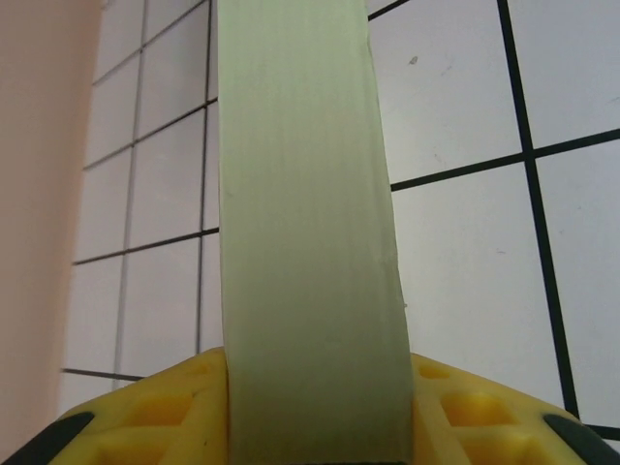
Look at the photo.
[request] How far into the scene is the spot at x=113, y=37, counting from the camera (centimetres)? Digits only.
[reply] 41.1
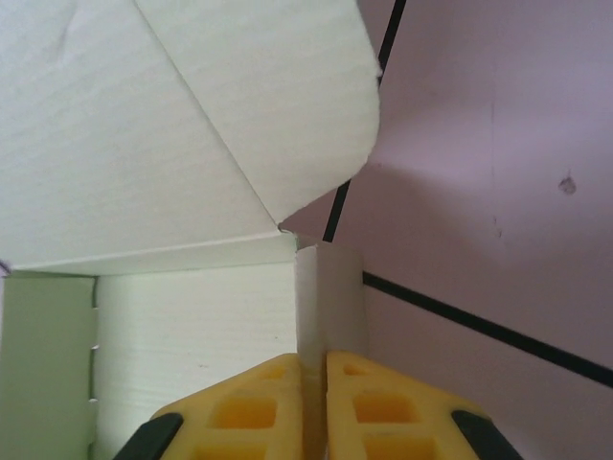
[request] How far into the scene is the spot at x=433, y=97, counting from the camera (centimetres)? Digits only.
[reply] 11.5
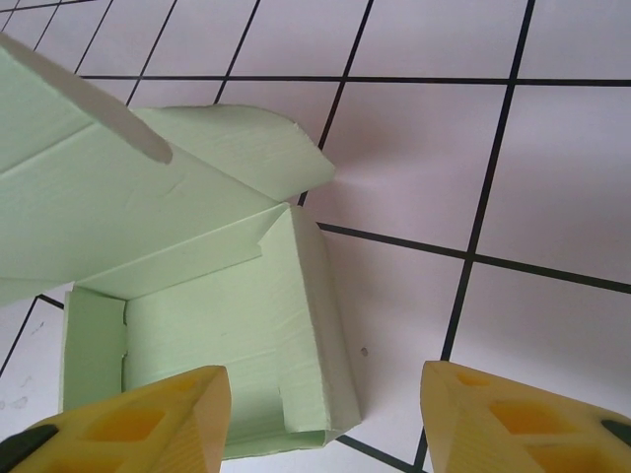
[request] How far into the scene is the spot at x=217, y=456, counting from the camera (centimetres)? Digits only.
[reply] 8.5
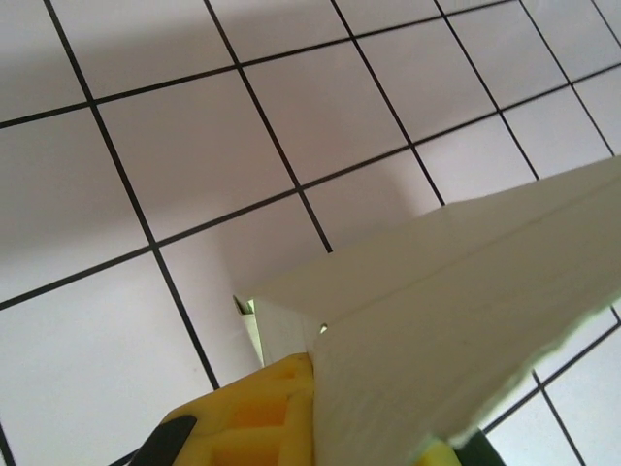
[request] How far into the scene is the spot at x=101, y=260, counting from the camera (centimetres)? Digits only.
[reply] 21.8
